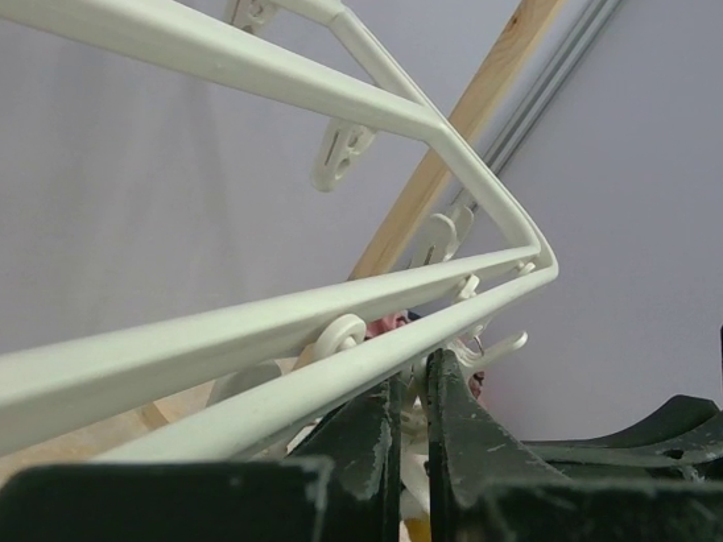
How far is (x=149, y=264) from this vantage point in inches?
25.12

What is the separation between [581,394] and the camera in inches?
31.51

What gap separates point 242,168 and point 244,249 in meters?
0.120

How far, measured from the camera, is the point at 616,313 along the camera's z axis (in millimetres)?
775

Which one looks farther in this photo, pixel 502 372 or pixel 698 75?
pixel 502 372

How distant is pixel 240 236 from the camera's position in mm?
697

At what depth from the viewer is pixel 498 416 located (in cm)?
88.3

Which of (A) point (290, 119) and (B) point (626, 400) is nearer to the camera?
(A) point (290, 119)

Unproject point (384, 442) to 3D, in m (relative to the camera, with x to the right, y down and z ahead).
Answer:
(0.004, 0.026, 0.086)

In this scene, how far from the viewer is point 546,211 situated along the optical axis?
85.2cm

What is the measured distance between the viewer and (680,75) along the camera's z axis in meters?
0.740

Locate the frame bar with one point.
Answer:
(247, 355)

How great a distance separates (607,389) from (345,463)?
2.612 ft

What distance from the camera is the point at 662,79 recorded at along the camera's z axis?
754 millimetres

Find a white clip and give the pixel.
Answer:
(414,470)

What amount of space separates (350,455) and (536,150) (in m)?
0.865

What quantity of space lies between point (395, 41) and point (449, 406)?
0.608 meters

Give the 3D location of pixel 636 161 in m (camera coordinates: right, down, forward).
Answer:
(0.387, -0.155, 0.771)

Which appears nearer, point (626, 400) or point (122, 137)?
point (122, 137)
